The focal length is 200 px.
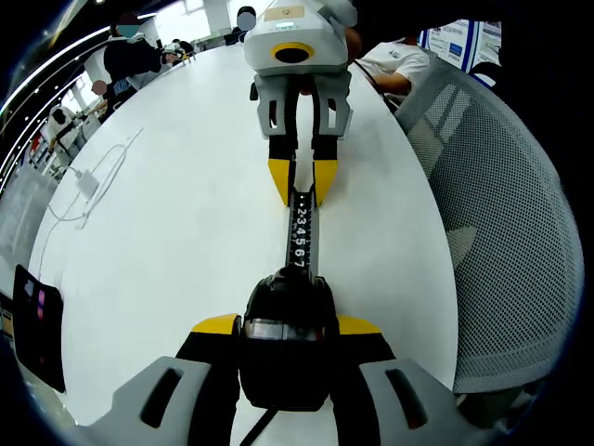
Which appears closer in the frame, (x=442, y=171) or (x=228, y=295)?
(x=228, y=295)

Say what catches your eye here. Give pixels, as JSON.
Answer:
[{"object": "grey mesh chair", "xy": [501, 233]}, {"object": "black tape measure case", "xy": [289, 329]}]

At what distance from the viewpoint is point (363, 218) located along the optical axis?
0.19 meters

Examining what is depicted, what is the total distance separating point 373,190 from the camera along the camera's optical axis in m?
0.21

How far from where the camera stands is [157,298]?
16.1cm

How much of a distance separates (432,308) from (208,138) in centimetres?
38.4

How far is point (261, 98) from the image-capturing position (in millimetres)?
158

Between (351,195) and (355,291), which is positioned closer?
(355,291)

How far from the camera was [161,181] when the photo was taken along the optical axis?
244mm

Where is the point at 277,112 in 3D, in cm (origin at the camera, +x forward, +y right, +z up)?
(16.2, -1.3, 10.4)

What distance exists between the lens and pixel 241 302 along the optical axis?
0.16 meters

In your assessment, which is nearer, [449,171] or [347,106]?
[347,106]

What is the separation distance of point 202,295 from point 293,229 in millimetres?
108

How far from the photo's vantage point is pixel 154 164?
0.27 m

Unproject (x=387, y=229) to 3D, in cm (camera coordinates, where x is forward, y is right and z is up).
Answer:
(18.7, 10.0, -0.4)

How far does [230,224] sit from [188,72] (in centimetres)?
99.0

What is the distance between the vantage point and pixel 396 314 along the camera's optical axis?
0.481 feet

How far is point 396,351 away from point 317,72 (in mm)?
256
